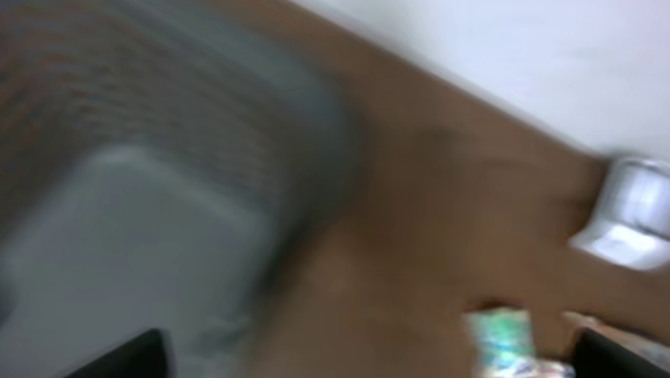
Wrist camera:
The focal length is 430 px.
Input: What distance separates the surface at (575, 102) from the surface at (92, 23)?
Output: ~54.7 cm
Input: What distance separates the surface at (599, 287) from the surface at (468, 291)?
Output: ~18.2 cm
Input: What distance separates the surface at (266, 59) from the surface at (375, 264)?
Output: ~30.4 cm
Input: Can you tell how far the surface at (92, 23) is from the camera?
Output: ~31.6 cm
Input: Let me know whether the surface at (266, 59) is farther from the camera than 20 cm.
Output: Yes
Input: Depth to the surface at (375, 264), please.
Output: ~50.6 cm
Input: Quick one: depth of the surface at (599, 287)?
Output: ~52.7 cm
